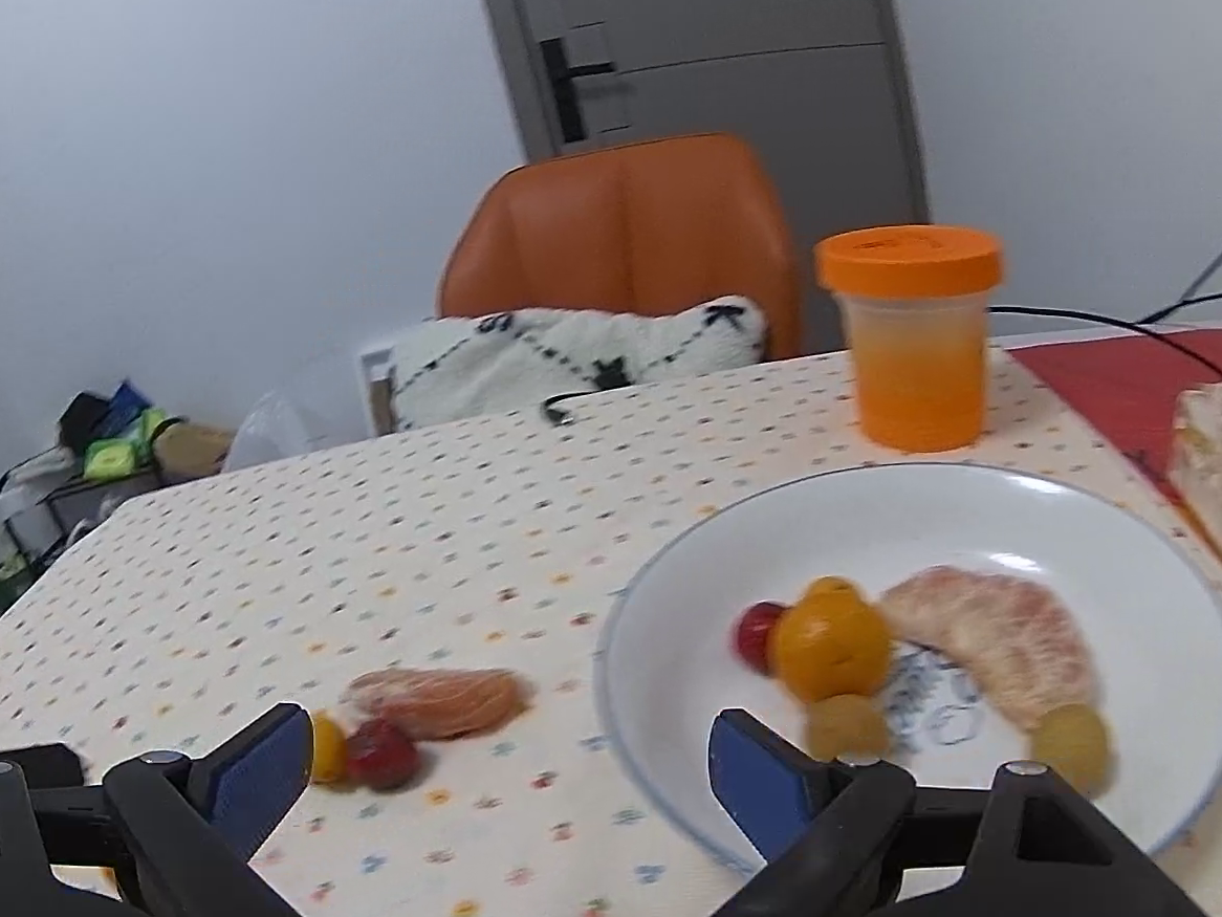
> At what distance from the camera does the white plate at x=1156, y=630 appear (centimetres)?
Maybe 18.6 centimetres.
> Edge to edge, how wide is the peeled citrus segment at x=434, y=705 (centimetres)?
2.5 centimetres wide.
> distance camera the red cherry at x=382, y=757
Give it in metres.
That's 0.260 metres.
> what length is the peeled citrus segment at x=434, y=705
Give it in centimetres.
It's 6.7 centimetres long.
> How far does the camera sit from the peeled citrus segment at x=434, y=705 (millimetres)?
Roughly 275 millimetres from the viewpoint.
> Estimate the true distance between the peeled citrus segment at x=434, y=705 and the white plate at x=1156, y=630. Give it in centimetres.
25.3 centimetres or so.
